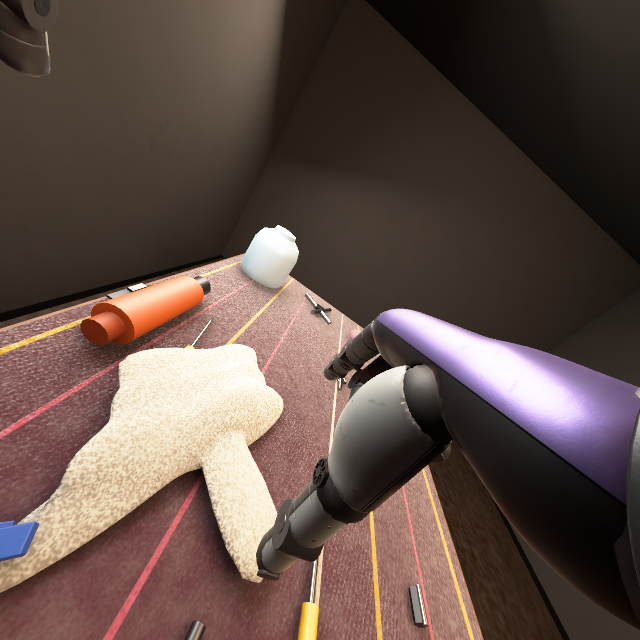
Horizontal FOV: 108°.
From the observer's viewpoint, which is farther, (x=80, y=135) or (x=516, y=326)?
(x=516, y=326)

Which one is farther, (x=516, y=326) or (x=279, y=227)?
(x=516, y=326)

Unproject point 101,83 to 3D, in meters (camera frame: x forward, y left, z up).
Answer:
(0.881, 0.827, 0.896)

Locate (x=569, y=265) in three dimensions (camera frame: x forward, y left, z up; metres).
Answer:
(2.471, -2.648, 0.578)

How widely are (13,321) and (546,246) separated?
4087 millimetres

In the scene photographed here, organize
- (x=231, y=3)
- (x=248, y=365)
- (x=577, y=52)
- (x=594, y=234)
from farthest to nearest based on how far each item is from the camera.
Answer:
1. (x=594, y=234)
2. (x=577, y=52)
3. (x=231, y=3)
4. (x=248, y=365)

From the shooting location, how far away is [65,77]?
2.591ft

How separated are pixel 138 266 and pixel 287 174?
169.2 cm

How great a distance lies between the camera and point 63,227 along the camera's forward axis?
1079mm

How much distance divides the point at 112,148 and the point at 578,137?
9.572ft

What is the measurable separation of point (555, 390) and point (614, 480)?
2.4cm

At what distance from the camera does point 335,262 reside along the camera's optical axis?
9.045ft

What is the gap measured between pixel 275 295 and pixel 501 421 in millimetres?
1187

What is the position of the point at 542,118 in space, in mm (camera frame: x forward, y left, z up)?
(1738, -1661, 1504)

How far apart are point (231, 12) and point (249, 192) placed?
4.633 ft

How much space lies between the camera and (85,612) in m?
0.273

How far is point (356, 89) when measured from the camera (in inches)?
83.76

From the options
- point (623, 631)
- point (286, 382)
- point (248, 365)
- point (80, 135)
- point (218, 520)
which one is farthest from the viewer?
point (623, 631)

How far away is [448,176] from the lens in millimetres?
2298

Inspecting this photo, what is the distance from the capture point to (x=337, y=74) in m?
2.103

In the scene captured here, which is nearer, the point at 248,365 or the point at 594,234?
the point at 248,365

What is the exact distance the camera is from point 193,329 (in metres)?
0.703

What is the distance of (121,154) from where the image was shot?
1105mm
